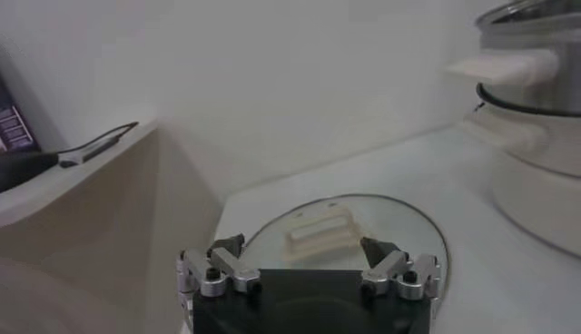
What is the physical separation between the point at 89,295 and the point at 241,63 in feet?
2.259

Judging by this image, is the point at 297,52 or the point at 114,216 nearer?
the point at 297,52

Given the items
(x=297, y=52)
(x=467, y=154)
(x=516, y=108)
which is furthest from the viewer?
(x=297, y=52)

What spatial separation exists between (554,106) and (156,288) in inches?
32.56

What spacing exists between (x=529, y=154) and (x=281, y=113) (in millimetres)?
409

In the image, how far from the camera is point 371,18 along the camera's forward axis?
0.523 metres

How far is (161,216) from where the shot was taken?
0.670 meters

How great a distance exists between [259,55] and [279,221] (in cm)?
30.0

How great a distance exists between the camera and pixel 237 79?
22.01 inches

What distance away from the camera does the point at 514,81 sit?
8.76 inches

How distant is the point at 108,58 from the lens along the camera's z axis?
0.536m

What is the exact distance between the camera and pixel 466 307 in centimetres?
27.2

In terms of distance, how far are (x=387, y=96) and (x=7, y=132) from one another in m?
0.713

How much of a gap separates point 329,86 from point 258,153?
0.645ft

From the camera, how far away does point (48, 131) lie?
584mm

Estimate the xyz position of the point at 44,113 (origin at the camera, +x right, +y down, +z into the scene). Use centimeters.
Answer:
(-47.9, -10.5, 57.0)

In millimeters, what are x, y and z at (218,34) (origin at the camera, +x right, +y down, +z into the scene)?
(-131, -236, 526)

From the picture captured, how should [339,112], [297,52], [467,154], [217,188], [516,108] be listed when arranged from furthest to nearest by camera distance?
[217,188], [339,112], [297,52], [467,154], [516,108]

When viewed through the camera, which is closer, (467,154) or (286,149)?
(467,154)

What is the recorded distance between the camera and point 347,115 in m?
0.594

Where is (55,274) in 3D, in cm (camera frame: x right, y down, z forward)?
(-57.0, 25.6, 71.3)

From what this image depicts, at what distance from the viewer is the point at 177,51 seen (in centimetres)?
53.5

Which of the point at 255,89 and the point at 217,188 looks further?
the point at 217,188
